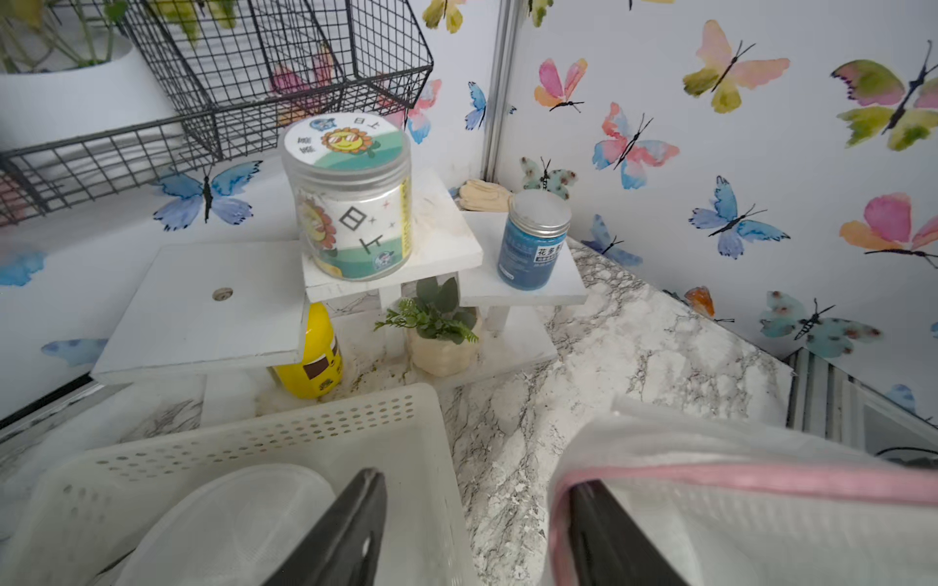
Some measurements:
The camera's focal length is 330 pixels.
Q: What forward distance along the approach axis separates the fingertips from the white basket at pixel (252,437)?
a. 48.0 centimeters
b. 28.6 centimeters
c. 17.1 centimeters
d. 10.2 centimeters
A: c. 17.1 centimeters
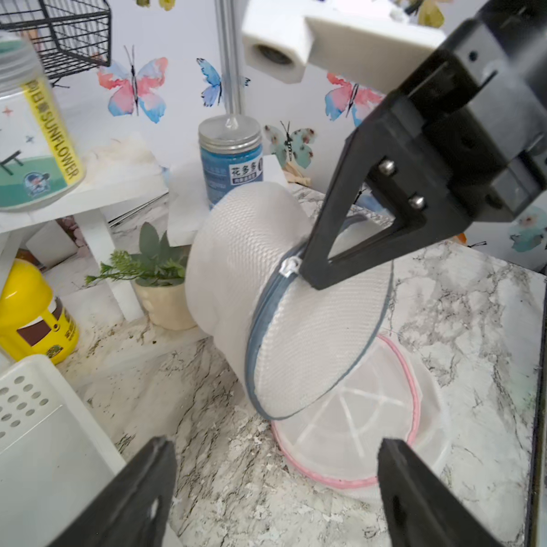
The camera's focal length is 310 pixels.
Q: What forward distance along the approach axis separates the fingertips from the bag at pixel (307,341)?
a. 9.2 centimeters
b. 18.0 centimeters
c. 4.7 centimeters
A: a. 9.2 centimeters
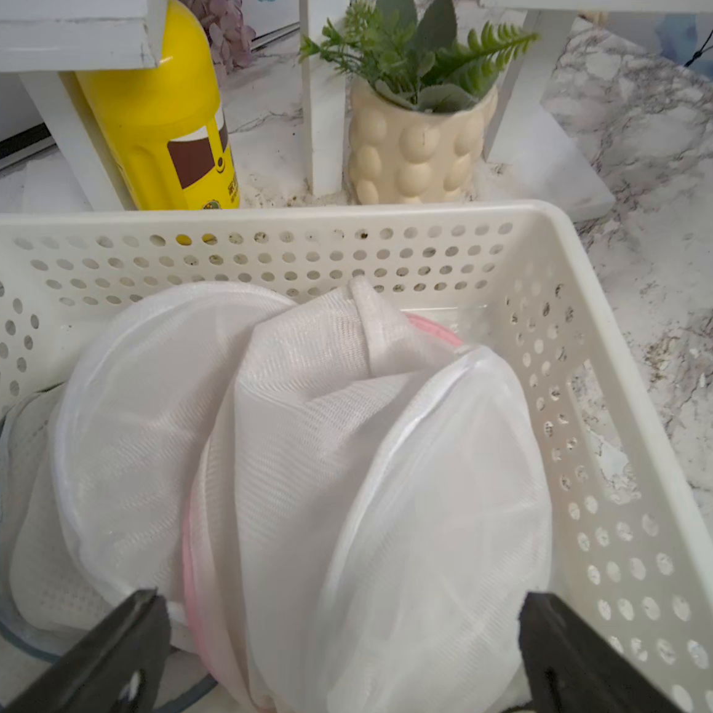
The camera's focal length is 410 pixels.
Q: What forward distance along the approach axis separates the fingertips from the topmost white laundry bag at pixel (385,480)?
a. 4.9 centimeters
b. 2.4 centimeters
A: a. 4.9 centimeters
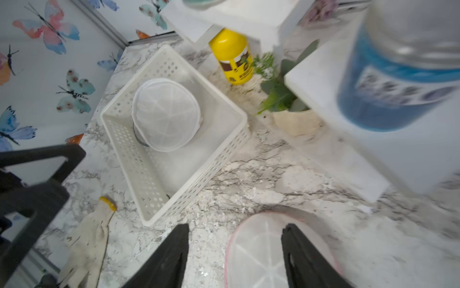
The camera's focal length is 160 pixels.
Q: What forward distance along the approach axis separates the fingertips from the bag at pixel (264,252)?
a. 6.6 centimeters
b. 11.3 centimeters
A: a. 6.6 centimeters
